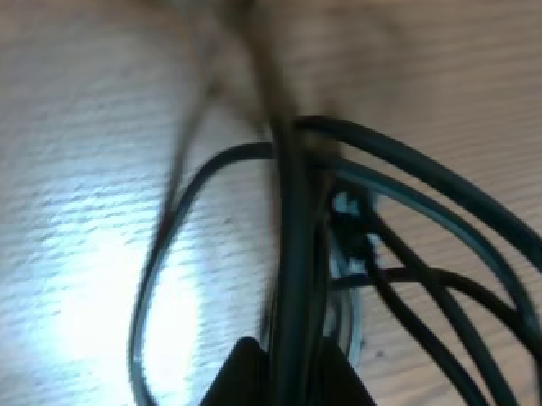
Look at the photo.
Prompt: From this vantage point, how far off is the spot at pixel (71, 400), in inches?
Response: 7.7

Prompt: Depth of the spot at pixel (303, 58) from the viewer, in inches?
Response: 6.7

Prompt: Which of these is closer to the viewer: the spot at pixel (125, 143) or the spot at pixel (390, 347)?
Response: spot at pixel (125, 143)

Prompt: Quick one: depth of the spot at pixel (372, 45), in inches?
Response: 6.9

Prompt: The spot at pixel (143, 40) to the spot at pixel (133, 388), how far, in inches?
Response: 5.0

